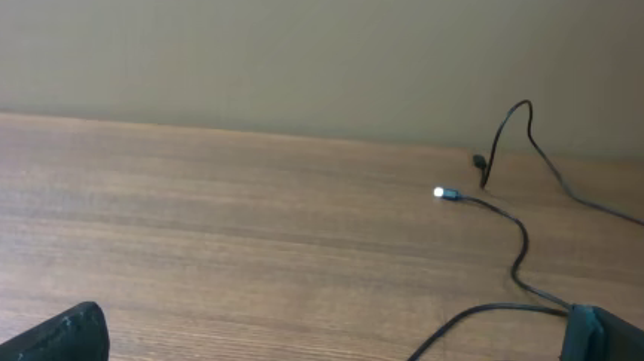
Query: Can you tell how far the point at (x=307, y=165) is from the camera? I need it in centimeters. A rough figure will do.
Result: Roughly 56 centimeters from the viewpoint.
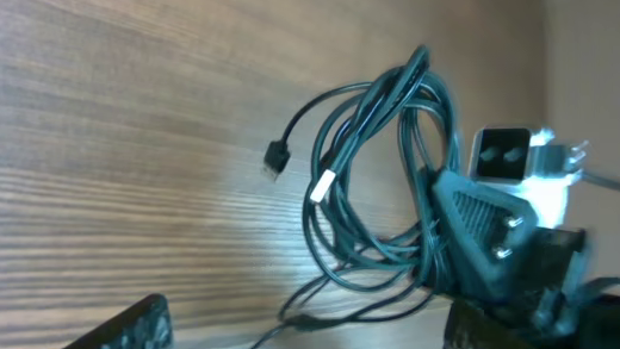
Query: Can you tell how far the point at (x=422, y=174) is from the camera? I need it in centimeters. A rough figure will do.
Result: Roughly 21 centimeters from the viewpoint.
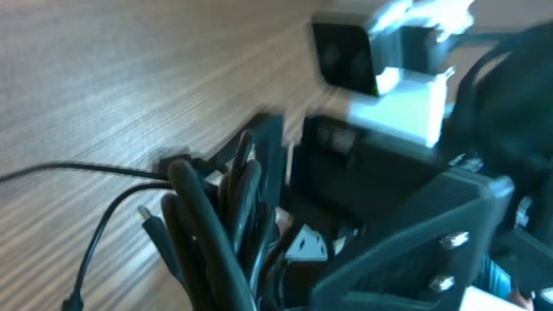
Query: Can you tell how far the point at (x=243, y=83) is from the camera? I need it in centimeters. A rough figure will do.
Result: Roughly 52 centimeters from the viewpoint.
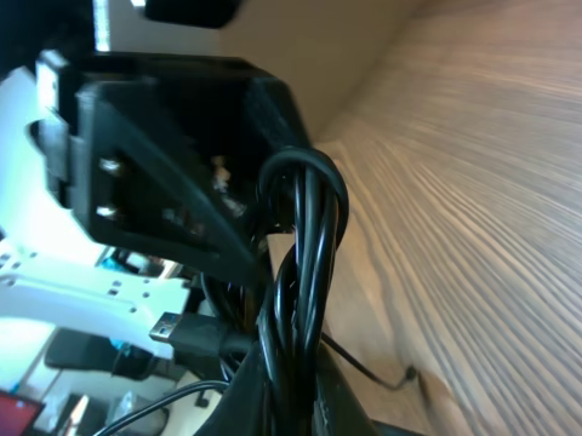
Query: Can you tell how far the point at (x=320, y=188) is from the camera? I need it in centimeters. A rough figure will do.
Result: Roughly 10 centimeters from the viewpoint.
